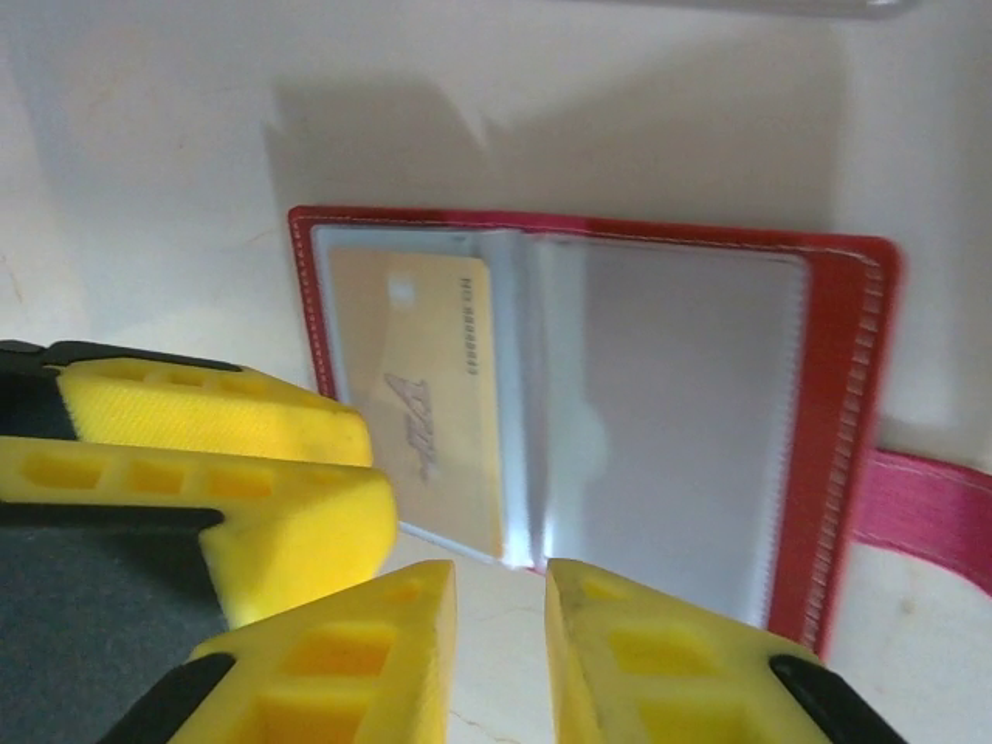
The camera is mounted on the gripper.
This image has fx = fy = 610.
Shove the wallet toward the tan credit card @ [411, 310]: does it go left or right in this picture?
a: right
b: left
b: left
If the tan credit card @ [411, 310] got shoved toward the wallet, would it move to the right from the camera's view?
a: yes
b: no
a: yes
